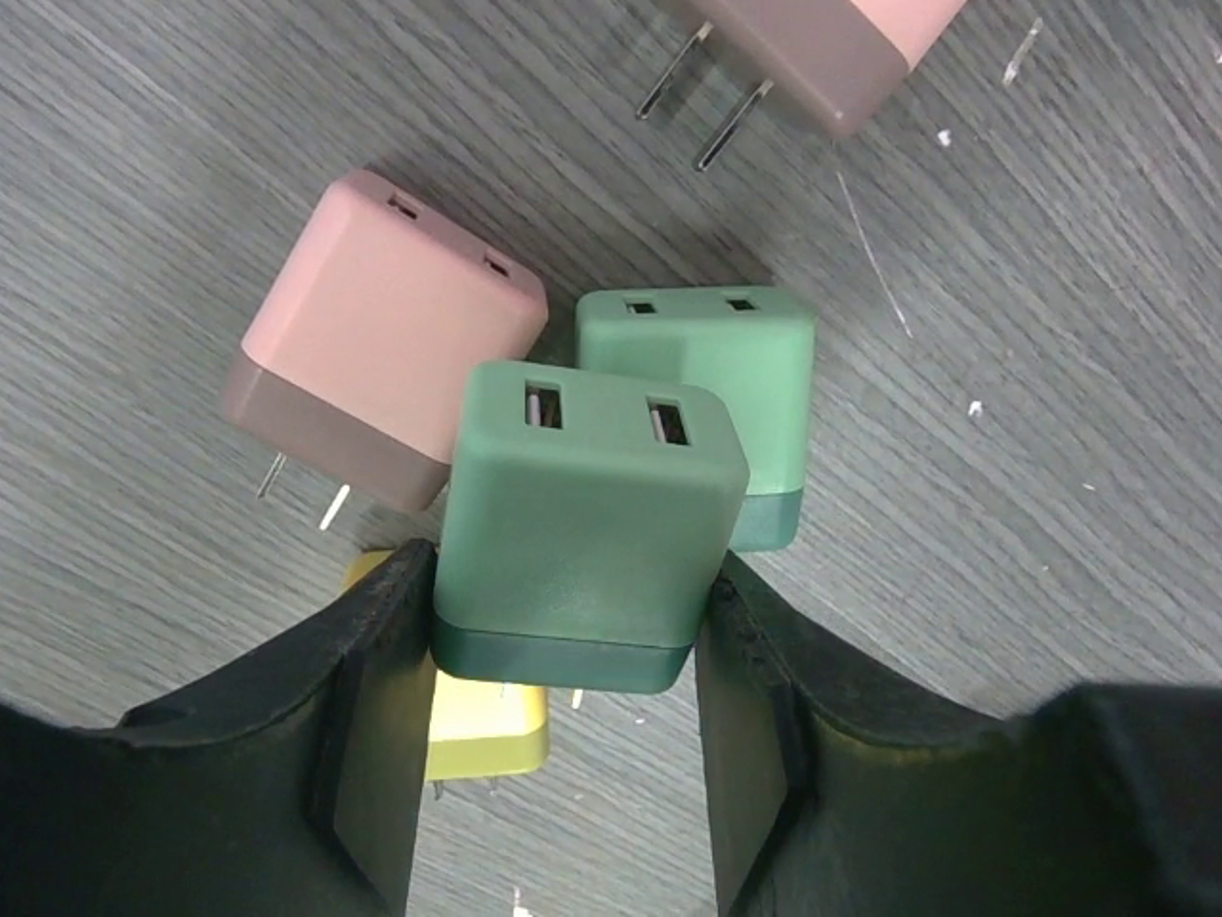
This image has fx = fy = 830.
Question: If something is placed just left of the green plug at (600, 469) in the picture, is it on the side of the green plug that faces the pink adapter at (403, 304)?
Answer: yes

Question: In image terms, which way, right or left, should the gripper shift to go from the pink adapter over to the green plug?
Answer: right

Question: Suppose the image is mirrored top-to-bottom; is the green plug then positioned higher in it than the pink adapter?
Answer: yes

